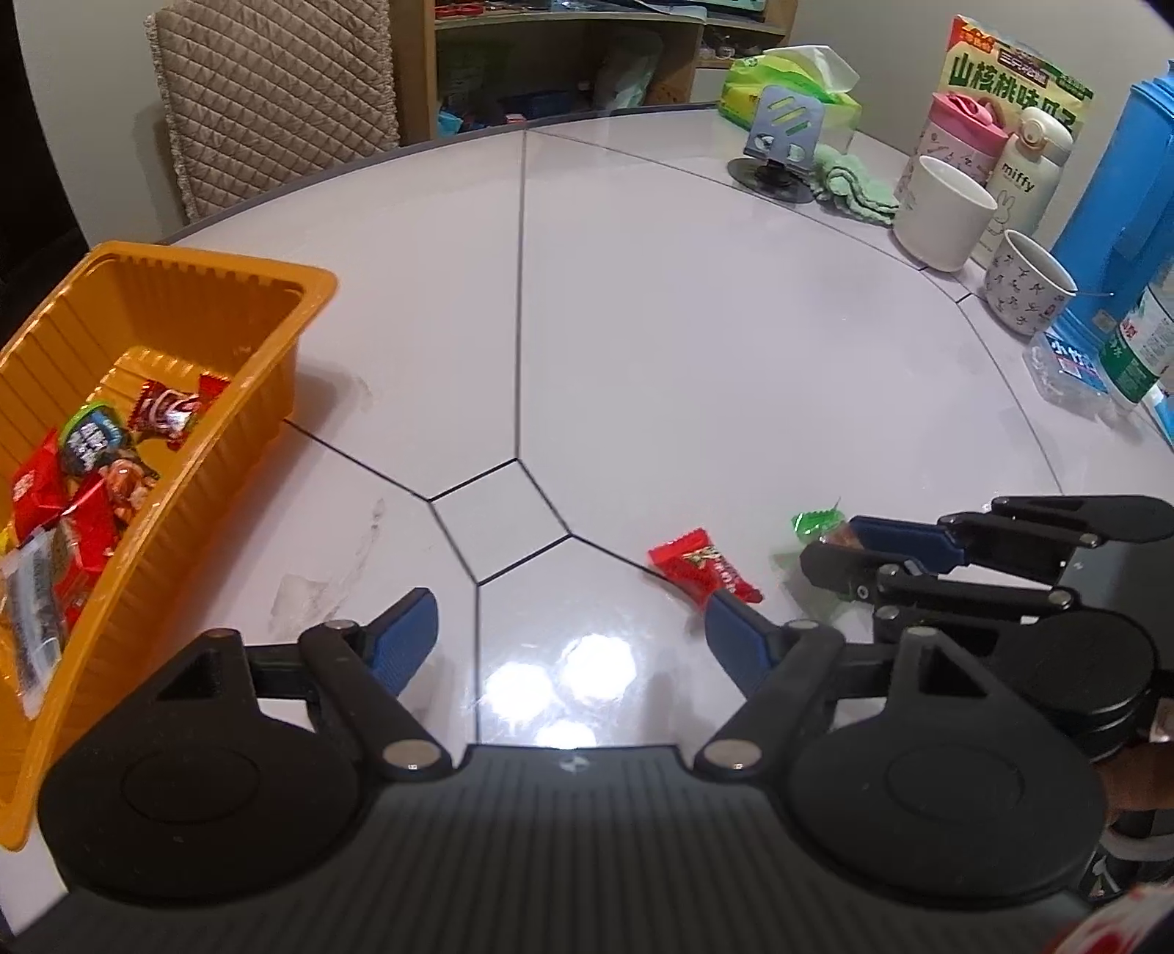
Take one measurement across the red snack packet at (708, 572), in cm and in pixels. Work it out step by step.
Real size ~ 2.0 cm
Endpoints: (687, 592), (725, 558)
Size in the image = sqrt((725 - 687)**2 + (592 - 558)**2) = 51 px
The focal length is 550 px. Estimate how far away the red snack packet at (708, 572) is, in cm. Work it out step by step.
Depth = focal length * real size / size in the image = 550 * 2.0 / 51 = 21.6 cm
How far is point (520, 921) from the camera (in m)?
0.036
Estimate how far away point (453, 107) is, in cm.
103.3
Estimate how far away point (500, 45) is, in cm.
102.5
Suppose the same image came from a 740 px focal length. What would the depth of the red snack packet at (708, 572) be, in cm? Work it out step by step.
Depth = focal length * real size / size in the image = 740 * 2.0 / 51 = 29.0 cm
